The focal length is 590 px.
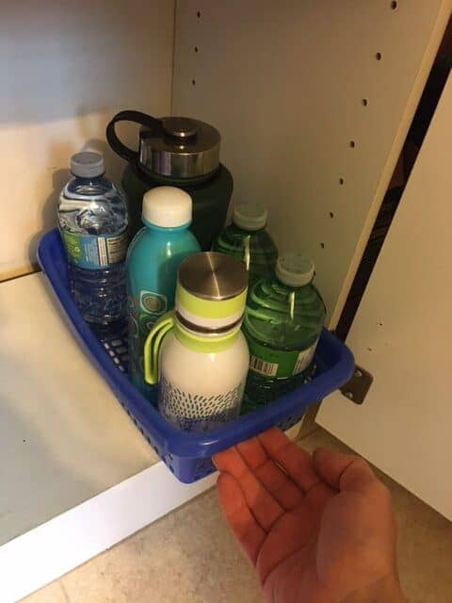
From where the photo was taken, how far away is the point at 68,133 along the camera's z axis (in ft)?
2.57

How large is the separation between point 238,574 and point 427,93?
0.60 metres

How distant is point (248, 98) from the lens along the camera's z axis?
715mm

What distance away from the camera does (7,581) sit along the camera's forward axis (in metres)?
0.62

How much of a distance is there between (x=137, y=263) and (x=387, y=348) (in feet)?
0.97

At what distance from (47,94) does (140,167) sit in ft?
0.57

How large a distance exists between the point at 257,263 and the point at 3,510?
0.37 m

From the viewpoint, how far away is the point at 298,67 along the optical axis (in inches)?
24.9

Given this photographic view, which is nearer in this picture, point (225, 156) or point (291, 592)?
point (291, 592)

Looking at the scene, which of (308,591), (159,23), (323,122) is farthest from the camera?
(159,23)

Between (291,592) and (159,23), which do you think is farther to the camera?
(159,23)

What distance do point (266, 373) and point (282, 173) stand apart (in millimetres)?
237

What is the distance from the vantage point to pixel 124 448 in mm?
665

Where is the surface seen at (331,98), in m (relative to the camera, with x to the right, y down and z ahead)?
(0.11, -0.21, 0.61)

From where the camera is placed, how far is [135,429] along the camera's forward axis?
68 centimetres

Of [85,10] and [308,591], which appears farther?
[85,10]

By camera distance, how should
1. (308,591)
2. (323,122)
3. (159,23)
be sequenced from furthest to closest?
(159,23) > (323,122) > (308,591)

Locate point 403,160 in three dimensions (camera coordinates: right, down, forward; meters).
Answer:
(0.20, -0.16, 0.66)

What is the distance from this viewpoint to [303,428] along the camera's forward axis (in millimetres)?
902

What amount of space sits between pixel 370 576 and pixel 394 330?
0.84 ft

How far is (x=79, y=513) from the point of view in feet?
2.01

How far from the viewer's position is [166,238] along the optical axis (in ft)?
1.87

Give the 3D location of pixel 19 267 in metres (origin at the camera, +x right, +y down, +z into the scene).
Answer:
(-0.30, -0.05, 0.85)
